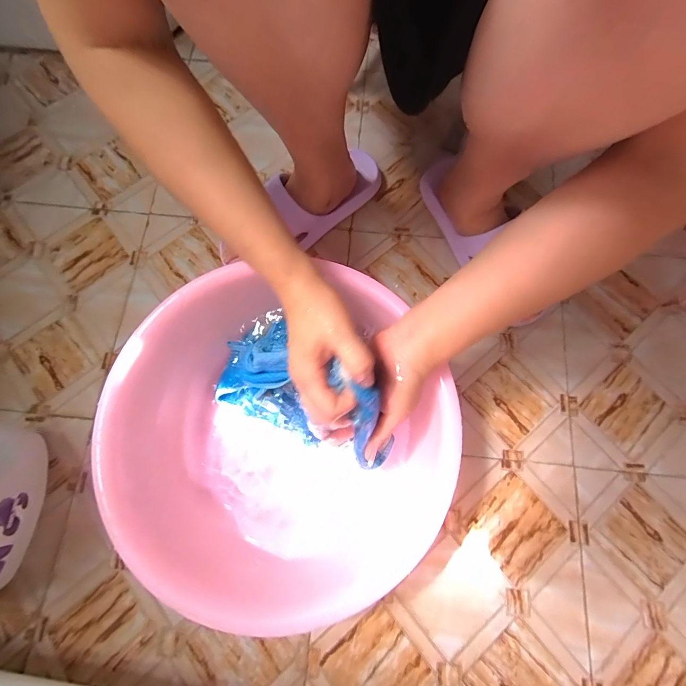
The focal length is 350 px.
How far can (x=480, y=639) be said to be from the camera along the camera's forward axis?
37.4 centimetres

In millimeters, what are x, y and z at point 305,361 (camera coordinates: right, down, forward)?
(-30, 15, 274)

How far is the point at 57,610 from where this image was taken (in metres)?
0.381

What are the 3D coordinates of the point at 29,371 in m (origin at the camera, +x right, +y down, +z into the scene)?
(-0.408, 0.038, 0.451)

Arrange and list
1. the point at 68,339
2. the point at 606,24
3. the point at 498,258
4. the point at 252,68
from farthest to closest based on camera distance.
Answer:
the point at 68,339, the point at 498,258, the point at 252,68, the point at 606,24

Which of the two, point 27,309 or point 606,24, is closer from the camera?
point 606,24

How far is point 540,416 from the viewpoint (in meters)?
0.440

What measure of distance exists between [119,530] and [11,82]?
0.733 m

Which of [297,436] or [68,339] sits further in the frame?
[68,339]

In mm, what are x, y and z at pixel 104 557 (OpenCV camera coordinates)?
(-272, 245, 395)

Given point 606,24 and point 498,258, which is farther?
point 498,258

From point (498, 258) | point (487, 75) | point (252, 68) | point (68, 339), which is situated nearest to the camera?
point (487, 75)

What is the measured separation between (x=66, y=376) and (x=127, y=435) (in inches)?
7.73

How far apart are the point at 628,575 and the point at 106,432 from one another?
57.5cm

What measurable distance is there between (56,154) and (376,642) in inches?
31.33

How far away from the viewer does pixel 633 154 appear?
228mm

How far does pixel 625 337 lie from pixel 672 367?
0.069m

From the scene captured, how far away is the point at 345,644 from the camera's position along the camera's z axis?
0.371 m

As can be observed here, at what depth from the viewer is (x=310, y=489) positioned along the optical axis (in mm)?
371

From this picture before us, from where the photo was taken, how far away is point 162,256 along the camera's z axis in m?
0.494

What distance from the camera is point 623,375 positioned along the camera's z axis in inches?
17.76

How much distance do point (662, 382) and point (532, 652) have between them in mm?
359

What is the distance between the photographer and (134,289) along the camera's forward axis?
0.482 metres
